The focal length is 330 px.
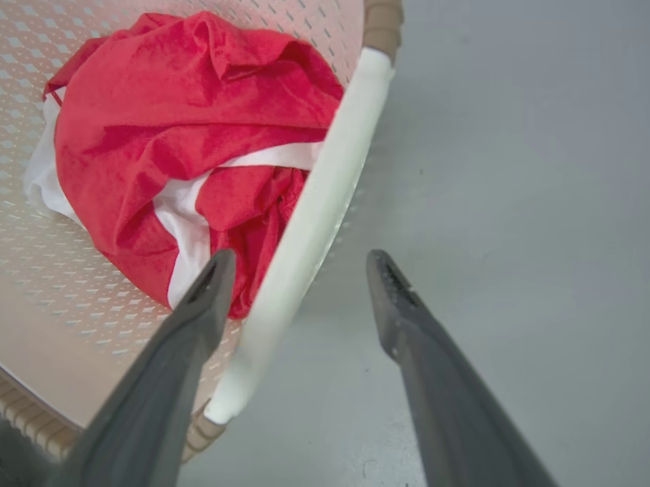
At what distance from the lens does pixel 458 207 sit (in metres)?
0.261

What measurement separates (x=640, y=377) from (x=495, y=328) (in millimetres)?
94

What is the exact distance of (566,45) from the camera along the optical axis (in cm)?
24.6

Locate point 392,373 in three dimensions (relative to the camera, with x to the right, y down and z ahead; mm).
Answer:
(50, 98, 258)

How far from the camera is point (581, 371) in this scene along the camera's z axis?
0.239m

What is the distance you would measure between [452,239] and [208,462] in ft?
0.915

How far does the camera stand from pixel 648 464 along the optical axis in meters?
0.219

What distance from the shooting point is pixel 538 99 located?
25.0cm

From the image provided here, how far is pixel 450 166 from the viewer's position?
26.1cm

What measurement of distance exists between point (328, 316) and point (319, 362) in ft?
0.128

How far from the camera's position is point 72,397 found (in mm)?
151

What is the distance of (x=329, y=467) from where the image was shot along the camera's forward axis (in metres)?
0.265

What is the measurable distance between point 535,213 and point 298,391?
8.88 inches

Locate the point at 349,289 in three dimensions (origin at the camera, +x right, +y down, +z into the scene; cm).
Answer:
(1.8, 3.6, 26.4)

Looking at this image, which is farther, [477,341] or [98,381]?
[477,341]

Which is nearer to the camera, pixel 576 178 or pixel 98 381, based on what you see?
pixel 98 381

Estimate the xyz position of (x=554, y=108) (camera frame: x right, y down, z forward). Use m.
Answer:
(0.163, -0.097, 0.248)

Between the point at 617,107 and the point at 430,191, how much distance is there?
137 mm

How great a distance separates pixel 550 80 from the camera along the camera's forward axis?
248 mm

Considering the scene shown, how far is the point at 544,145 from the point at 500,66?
67 mm
